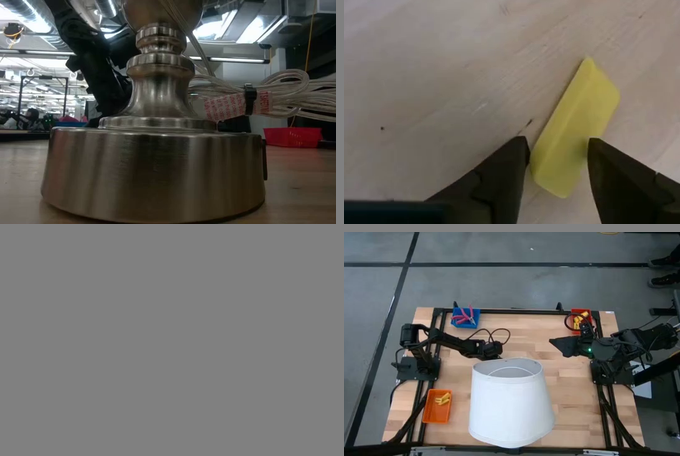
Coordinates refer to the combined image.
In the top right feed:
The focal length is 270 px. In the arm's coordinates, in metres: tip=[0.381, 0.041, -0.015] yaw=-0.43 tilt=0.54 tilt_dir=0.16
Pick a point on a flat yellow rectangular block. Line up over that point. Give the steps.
Flat yellow rectangular block: at (577, 127)
Where the gripper would land: (554, 148)
Error right in the image ≈ 0.002 m
Error up in the image ≈ 0.010 m
Image right, in the arm's axes = (cos(yaw), sin(yaw)) = (cos(-0.43), sin(-0.43)) = (0.909, -0.417)
Image up, in the arm's axes = (-sin(yaw), cos(yaw)) = (0.417, 0.909)
Move = error right * image right + error up * image up = 0.002 * (0.909, -0.417) + 0.010 * (0.417, 0.909) = (0.006, 0.008) m
Target = tip + move = (0.381, 0.041) + (0.006, 0.008) = (0.387, 0.049) m
Length of the move = sqrt(0.006^2 + 0.008^2) = 0.010 m
Lined up before moving (within 0.02 m)? 0.010 < 0.02, so yes
